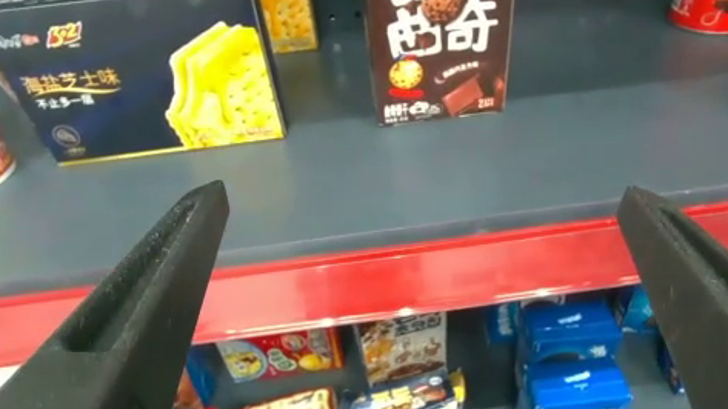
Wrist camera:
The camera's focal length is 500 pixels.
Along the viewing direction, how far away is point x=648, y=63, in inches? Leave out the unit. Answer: 15.5
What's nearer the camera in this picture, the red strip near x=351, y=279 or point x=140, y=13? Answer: red strip near x=351, y=279
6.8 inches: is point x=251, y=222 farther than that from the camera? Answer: Yep.
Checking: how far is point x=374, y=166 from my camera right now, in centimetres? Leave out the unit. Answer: 32.2
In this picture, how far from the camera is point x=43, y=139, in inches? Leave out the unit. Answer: 13.3
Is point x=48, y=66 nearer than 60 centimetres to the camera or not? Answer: Yep.
